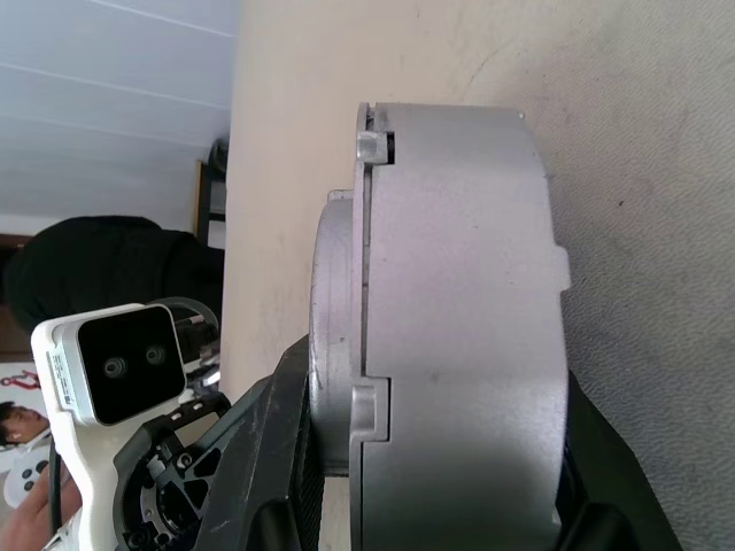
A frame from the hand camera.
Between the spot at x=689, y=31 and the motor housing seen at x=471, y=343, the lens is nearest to the motor housing seen at x=471, y=343.
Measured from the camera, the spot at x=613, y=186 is 0.095 meters away.
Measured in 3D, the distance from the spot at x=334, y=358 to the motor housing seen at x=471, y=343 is 0.022 meters.
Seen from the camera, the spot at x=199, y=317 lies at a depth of 0.212 meters.
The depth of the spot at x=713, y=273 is 0.077 meters.
